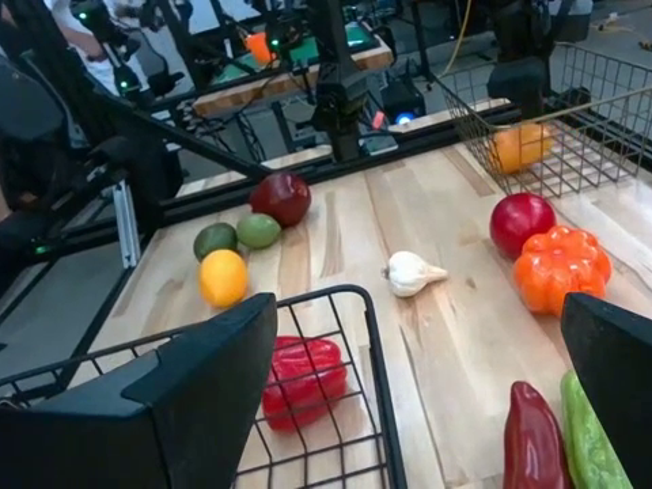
the red chili located at <531, 409> lateral side vs the fingertips - right
fingertips → the garlic - 33.5cm
the red chili located at <531, 409> offset from the gripper tips along pointing direction - 13.7cm
